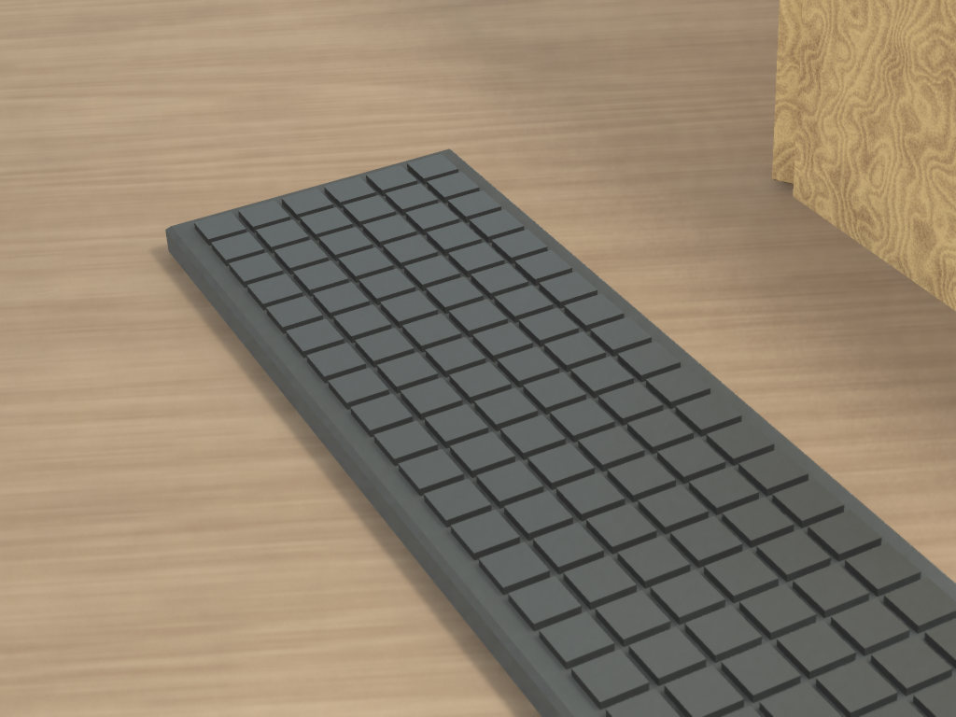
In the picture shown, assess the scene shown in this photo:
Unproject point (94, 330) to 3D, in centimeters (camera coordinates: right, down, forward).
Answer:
(-14.7, -1.1, 74.8)

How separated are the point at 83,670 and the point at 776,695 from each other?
207 mm

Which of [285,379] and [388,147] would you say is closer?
[285,379]

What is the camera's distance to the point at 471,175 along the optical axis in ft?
2.662

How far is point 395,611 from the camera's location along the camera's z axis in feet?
1.977

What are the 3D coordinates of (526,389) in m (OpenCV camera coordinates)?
(0.017, 0.011, 0.673)

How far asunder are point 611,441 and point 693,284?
0.133 m

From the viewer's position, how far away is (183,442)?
68.4 centimetres

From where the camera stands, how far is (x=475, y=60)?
94.0 cm

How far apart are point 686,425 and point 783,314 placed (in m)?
0.101

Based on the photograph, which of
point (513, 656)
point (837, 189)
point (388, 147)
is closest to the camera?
point (513, 656)

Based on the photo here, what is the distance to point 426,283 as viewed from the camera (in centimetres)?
73.4

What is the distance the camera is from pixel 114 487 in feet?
2.176

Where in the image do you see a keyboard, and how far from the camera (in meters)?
[570, 461], 0.635 meters

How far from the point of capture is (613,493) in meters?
0.620

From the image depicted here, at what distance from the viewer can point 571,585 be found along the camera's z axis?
585 millimetres

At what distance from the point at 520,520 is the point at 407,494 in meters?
0.041

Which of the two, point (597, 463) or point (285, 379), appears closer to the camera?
point (597, 463)
